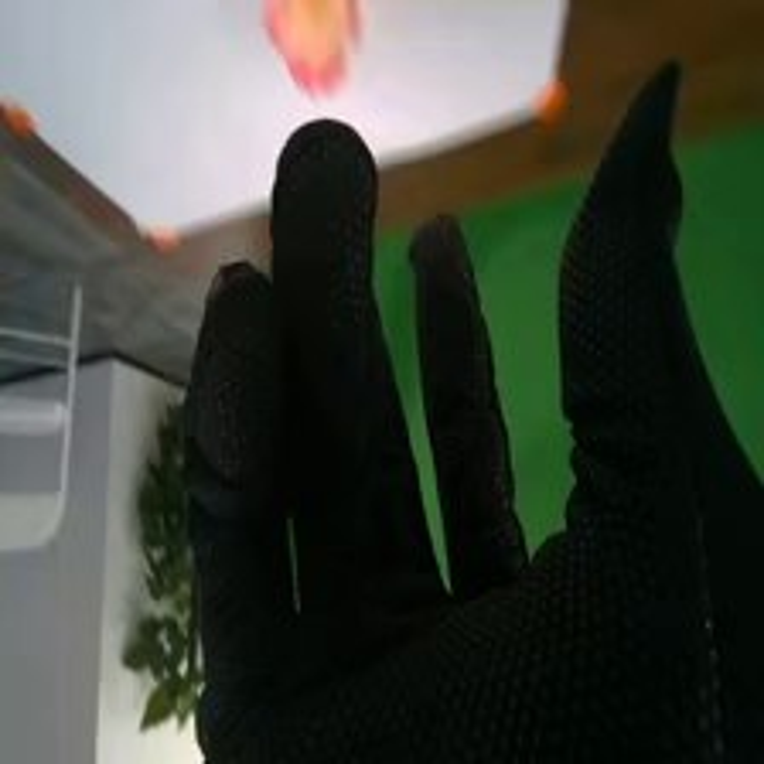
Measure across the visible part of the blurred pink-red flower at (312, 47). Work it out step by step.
Actual span ≈ 3.8 cm
Edges: (274, 47), (356, 47)
Apparent span = 356 - 274 = 82 px
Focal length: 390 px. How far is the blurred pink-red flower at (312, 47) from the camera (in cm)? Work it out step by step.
Distance = focal length · actual span / apparent span = 390 · 3.8 / 82 = 18.1 cm
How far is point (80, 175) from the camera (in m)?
0.248
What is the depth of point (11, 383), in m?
2.312
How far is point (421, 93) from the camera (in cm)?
23.0
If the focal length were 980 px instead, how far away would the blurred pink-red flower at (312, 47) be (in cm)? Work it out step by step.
Distance = focal length · actual span / apparent span = 980 · 3.8 / 82 = 45.4 cm
